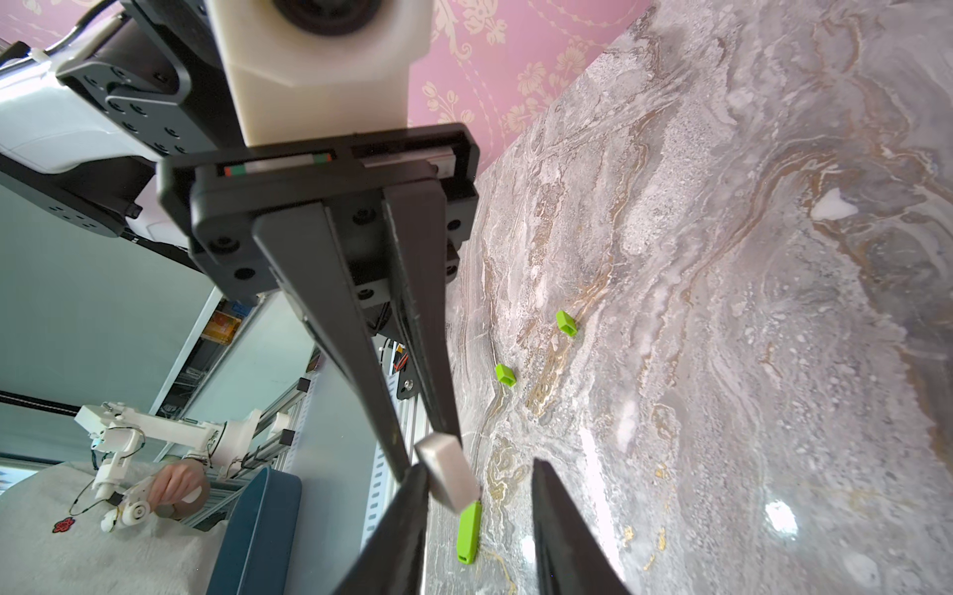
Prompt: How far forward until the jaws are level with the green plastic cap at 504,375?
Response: Close to 197 millimeters.

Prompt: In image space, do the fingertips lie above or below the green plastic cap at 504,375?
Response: In the photo, the fingertips are below the green plastic cap at 504,375.

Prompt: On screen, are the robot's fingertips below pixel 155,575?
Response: No.

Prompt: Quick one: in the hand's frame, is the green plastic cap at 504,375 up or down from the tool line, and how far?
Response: Move the gripper 126 millimeters down.

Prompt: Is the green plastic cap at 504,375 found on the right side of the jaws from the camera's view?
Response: yes

